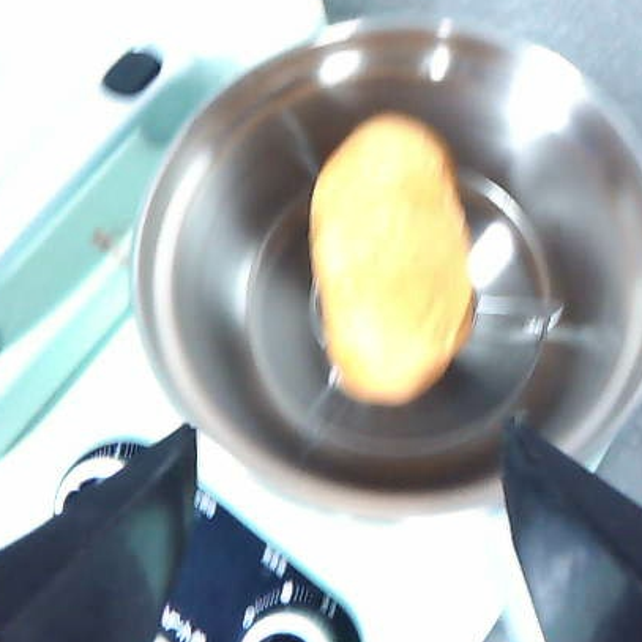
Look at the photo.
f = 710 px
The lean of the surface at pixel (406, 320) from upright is 69°.
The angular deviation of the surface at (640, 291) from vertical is 26°.
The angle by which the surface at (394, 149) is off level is 14°.
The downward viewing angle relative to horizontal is 77°.
